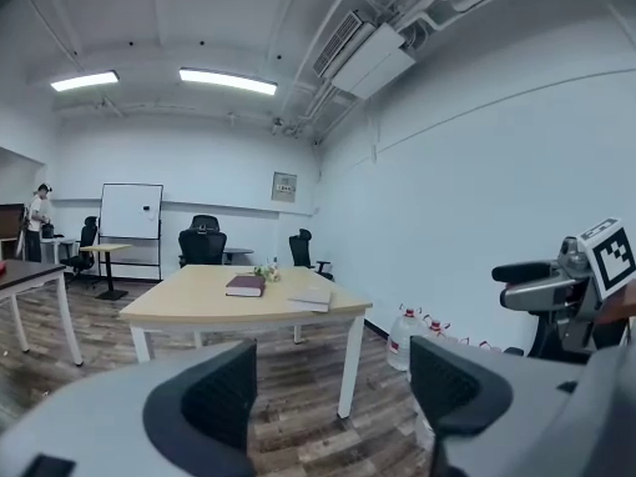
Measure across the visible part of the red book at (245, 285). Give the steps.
Real size ≈ 17.5 cm
Opposite edges: (226, 285), (265, 285)
Size in pixels = 265 − 226 = 39 px
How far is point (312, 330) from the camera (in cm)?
198.6
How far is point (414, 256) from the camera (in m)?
1.623
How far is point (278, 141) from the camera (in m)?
3.320
